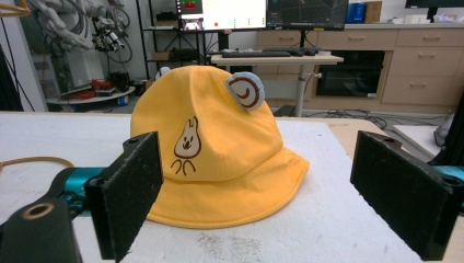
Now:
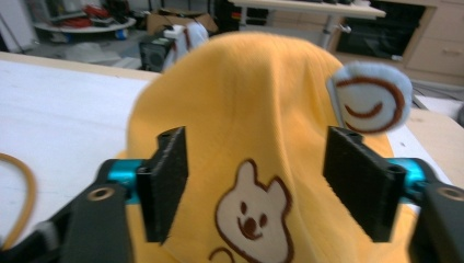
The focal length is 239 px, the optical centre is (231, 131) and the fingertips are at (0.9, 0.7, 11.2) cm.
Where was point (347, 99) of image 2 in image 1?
[235, 90]
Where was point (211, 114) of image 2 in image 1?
[171, 105]
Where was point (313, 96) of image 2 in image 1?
[219, 90]
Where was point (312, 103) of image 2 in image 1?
[219, 94]
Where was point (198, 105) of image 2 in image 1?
[165, 102]
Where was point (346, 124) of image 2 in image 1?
[241, 104]
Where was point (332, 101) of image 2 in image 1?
[230, 92]
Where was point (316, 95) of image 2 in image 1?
[220, 90]
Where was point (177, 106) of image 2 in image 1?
[155, 105]
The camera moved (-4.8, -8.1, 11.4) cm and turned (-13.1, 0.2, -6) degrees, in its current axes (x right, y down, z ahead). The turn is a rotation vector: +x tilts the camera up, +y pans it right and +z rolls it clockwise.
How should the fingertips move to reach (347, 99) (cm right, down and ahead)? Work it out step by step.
Same point in image 1: (235, 90)
Lens distortion: small
Corrected for the turn = (235, 90) rotated by (13.1, -0.2, 6) degrees = (242, 31)
Parallax in x = 242 - 347 = -105 px
Pixels from centre = 242 - 231 = 11 px
Depth = (focal length * move right - pixels from centre * move ahead) / parallax = (239 * (-4.8) - 11 * 11.4) / (-105) = (-1147.2 - 125.4) / (-105) = -1272.6 / (-105) = 12.1 cm
Right of the camera = (x - centre x) * depth / focal length = (347 - 231) * 12.1 / 239 = 5.9 cm
Down from the camera = (y - centre y) * depth / focal length = (99 - 131) * 12.1 / 239 = -1.6 cm
From the fingertips = (right, down, depth) - fingertips = (5.9, -1.6, 12.1) - (0.9, 0.7, 11.2) = (5.0, -2.3, 0.9) cm
Is that point where the fingertips would close? no
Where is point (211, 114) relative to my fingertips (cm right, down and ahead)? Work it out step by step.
Same point in image 1: (171, 105)
Lens distortion: small
Corrected for the turn = (171, 105) rotated by (13.1, -0.2, 6) degrees = (173, 41)
Parallax in y = 41 - 114 = -73 px
Pixels from centre = 41 - 131 = -90 px
Depth = (focal length * move down - pixels from centre * move ahead) / parallax = (239 * (-8.1) - (-90) * 11.4) / (-73) = (-1935.9 - (-1026)) / (-73) = -909.9 / (-73) = 12.5 cm
Right of the camera = (x - centre x) * depth / focal length = (211 - 231) * 12.5 / 239 = -1.0 cm
Down from the camera = (y - centre y) * depth / focal length = (114 - 131) * 12.5 / 239 = -0.9 cm
From the fingertips = (right, down, depth) - fingertips = (-1.0, -0.9, 12.5) - (0.9, 0.7, 11.2) = (-1.9, -1.6, 1.3) cm
Is that point where the fingertips would close? no
